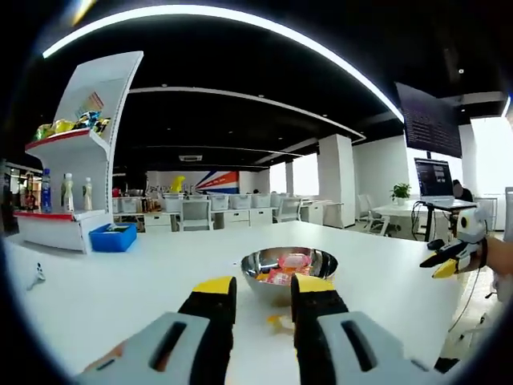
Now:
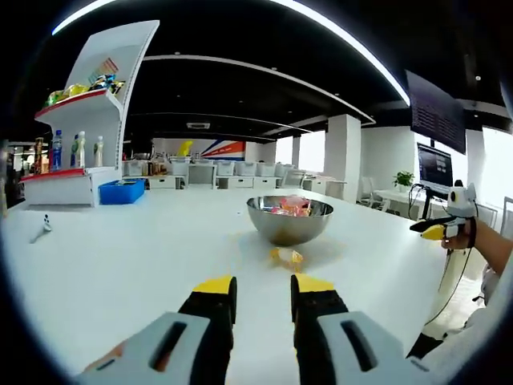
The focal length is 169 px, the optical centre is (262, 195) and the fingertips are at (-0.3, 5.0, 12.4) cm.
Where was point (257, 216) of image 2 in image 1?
[254, 282]
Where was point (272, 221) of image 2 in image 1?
[270, 288]
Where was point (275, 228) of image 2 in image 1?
[273, 296]
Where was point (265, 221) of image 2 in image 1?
[262, 289]
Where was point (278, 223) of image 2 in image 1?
[277, 290]
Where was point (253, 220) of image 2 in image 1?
[250, 284]
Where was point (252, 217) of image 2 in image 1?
[248, 281]
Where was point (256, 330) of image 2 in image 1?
out of view
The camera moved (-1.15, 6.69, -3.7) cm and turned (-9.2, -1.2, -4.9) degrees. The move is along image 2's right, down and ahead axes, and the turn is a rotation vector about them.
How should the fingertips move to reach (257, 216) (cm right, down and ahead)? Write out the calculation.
Match in image 1: (254, 282)
Lens distortion: too large to triangulate
Depth by eye ~ 32.4 cm
Right of the camera ~ -1.0 cm
Down from the camera ~ 4.2 cm
From the fingertips = (right, down, depth) - fingertips = (-1.0, 4.2, 32.4) - (-0.3, 5.0, 12.4) = (-0.7, -0.8, 20.0) cm
Between the fingers? no
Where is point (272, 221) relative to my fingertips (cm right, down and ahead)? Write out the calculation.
Match in image 1: (270, 288)
Lens distortion: too large to triangulate
Depth by eye ~ 30.4 cm
Right of the camera ~ 1.9 cm
Down from the camera ~ 4.8 cm
From the fingertips = (right, down, depth) - fingertips = (1.9, 4.8, 30.4) - (-0.3, 5.0, 12.4) = (2.2, -0.2, 18.0) cm
Between the fingers? no
